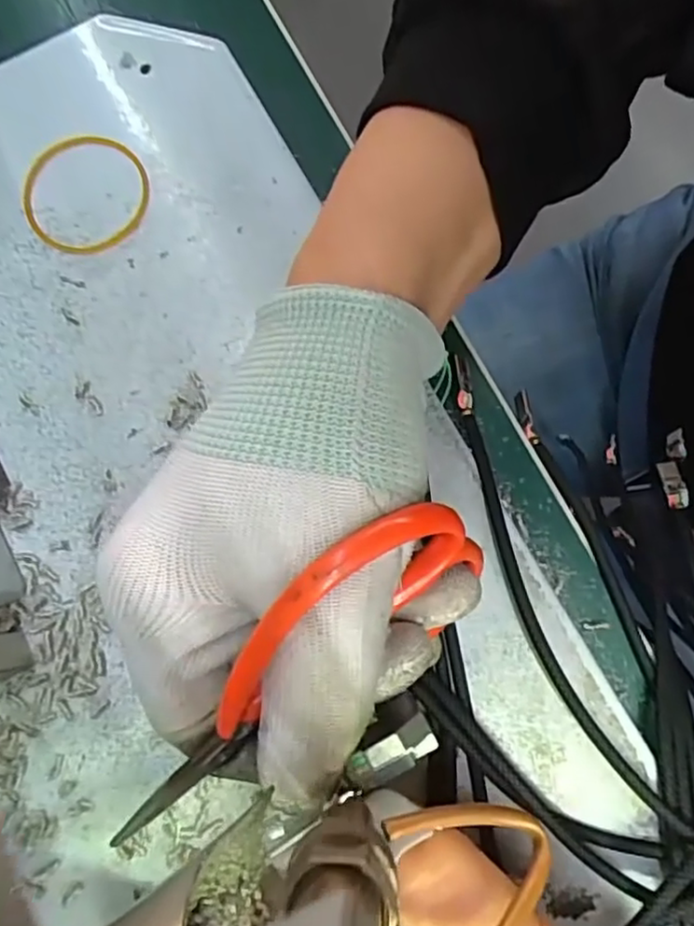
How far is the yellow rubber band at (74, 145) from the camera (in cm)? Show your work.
Edges: (21, 195), (150, 195)
True size ≈ 4.7 cm
Apparent size = 150 − 21 = 129 px
Focal length ≈ 650 px
Depth = focal length × true size / apparent size = 650 × 4.7 / 129 = 23.7 cm
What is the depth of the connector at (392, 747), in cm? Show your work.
Edges: (349, 782), (431, 730)
True size ≈ 2.5 cm
Apparent size = √((431 − 349)² + (782 − 730)²) = 97 px
Depth = focal length × true size / apparent size = 650 × 2.5 / 97 = 16.8 cm
